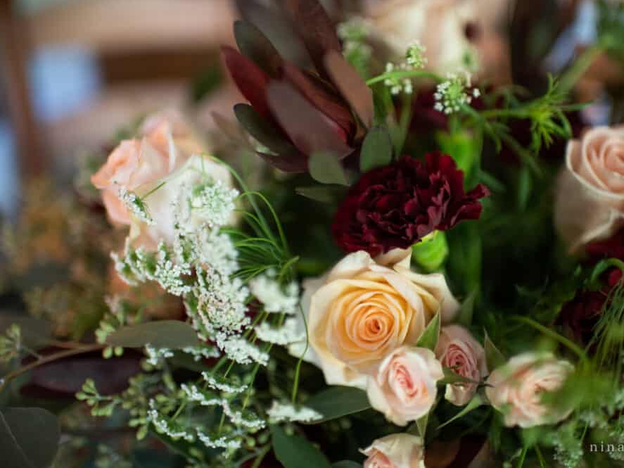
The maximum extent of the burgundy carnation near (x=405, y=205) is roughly 2.6 inches.
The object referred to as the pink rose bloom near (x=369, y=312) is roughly 2.7 inches long.
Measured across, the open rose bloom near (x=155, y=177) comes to 2.4 inches.
